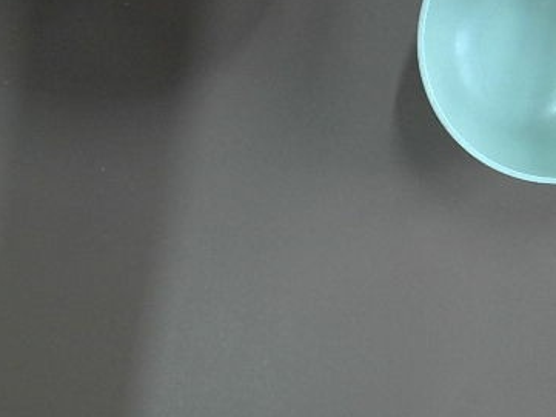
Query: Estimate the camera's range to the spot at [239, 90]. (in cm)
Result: About 38.2 centimeters.
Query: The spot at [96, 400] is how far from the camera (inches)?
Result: About 16.1 inches.
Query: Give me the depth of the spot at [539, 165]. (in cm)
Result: About 33.8 centimeters.
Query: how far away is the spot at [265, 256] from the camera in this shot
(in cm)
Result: About 39.5 centimeters.
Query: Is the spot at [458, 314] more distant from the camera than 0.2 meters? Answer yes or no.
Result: Yes.
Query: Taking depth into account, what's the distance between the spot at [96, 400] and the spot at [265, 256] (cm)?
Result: About 12.4 centimeters.
